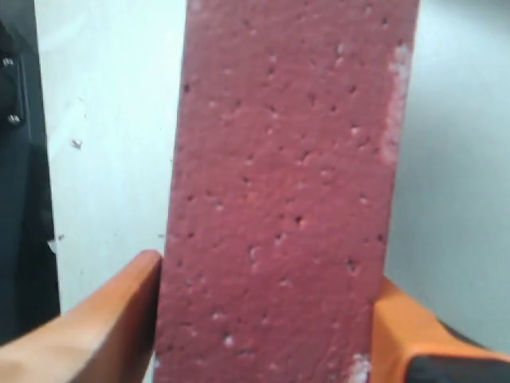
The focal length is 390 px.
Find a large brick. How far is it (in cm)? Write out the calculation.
Position in the image: (295, 85)
Edges: (173, 180), (389, 201)
Apparent size = sqrt((389 - 173)**2 + (201 - 180)**2) = 217 px
True size ~ 4.6 cm
Depth = focal length * true size / apparent size = 390 * 4.6 / 217 = 8.3 cm
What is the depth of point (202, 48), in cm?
8.2
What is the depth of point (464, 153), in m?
0.253
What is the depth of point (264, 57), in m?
0.083
